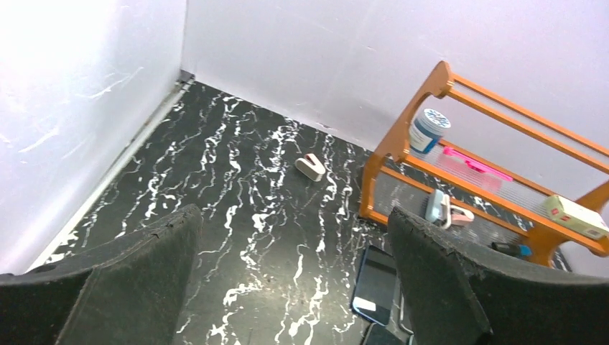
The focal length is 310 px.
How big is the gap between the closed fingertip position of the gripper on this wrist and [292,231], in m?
0.441

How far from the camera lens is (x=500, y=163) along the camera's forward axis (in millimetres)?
862

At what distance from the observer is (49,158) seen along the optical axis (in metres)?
0.386

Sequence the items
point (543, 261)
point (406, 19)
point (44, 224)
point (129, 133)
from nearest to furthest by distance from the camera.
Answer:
point (44, 224) < point (129, 133) < point (406, 19) < point (543, 261)

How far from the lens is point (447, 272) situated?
3.57 inches

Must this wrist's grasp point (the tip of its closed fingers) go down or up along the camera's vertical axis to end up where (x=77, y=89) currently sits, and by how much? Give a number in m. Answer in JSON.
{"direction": "up", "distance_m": 0.128}

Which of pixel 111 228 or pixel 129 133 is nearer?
pixel 111 228

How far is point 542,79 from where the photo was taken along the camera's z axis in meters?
0.699

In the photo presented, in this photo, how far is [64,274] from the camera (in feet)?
0.223

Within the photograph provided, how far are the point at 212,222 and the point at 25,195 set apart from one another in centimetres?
25.1

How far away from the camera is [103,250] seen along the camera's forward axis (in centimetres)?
9.1

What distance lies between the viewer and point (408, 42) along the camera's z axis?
2.241 feet

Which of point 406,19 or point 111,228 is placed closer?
point 111,228

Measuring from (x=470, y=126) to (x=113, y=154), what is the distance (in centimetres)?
81.8

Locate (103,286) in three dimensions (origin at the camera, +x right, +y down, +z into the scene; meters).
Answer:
(-0.048, 0.027, 0.075)

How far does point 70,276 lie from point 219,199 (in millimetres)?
514

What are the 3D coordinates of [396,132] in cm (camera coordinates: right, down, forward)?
(20.8, -9.1, 66.0)

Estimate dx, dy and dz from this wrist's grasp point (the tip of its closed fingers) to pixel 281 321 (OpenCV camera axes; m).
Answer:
(-0.024, 0.202, 0.315)

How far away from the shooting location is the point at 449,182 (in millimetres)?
602

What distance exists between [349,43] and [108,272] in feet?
2.361

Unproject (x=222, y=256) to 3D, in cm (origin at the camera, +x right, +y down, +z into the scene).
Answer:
(-12.2, 13.0, 50.0)

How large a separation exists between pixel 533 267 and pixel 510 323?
0.075ft

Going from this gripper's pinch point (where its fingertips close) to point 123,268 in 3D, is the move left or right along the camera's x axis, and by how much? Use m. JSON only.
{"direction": "left", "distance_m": 0.045}

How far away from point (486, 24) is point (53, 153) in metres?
0.801

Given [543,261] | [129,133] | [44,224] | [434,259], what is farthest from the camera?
[543,261]

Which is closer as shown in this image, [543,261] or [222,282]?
[222,282]

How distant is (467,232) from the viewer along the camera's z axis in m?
0.758
